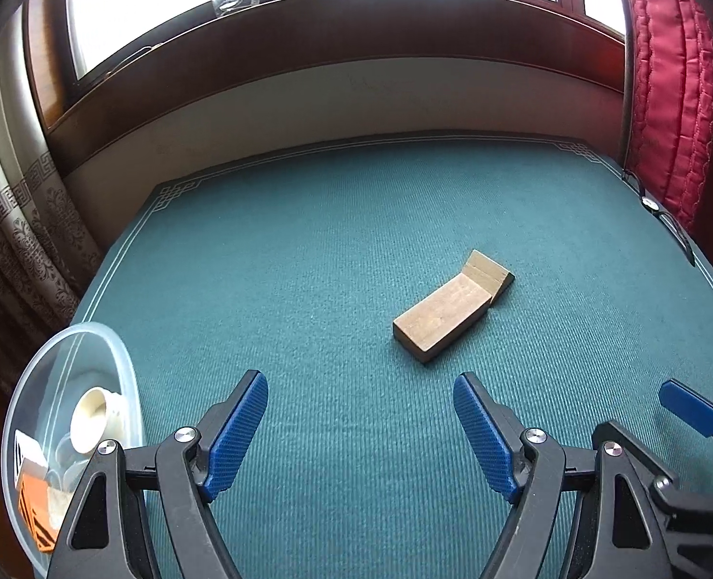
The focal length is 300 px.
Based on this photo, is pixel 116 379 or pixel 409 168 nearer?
pixel 116 379

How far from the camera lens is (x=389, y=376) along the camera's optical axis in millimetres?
159

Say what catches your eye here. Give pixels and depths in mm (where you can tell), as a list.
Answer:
- cream lid [95,418]
- green table mat [340,237]: 246 mm
- rectangular wooden block [443,318]: 163 mm
- clear plastic bowl [118,353]
- wooden wedge [488,269]: 182 mm
- patterned curtain [26,237]

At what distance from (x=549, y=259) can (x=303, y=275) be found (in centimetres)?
19.5

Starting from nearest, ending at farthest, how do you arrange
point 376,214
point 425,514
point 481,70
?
point 425,514, point 376,214, point 481,70

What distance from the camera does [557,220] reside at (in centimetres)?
23.3

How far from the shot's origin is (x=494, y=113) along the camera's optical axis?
0.37 metres

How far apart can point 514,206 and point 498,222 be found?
0.124ft

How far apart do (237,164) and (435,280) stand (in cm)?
34.7

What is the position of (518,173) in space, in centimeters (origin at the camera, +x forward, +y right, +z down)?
(29.4, 19.0, -13.7)

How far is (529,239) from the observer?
0.719 feet

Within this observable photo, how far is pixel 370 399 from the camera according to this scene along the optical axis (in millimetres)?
151

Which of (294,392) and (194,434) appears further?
(294,392)

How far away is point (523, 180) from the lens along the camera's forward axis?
28.4 centimetres

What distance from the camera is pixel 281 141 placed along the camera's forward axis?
0.39 m

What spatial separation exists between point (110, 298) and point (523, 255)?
1.304ft

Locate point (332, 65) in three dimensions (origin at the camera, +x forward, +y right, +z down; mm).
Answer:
(315, -32, -300)

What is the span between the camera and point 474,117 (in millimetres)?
375
